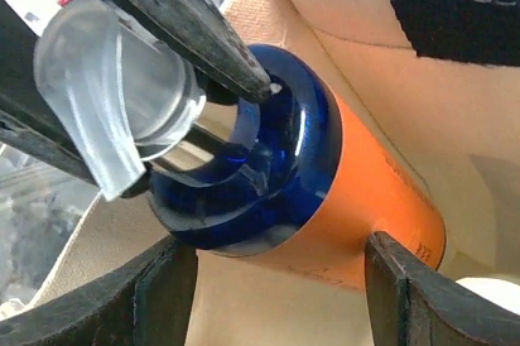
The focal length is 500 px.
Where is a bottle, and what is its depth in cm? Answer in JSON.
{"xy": [280, 182], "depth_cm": 11.0}
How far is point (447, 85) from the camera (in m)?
0.15
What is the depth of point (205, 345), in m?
0.20
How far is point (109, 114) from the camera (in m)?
0.08
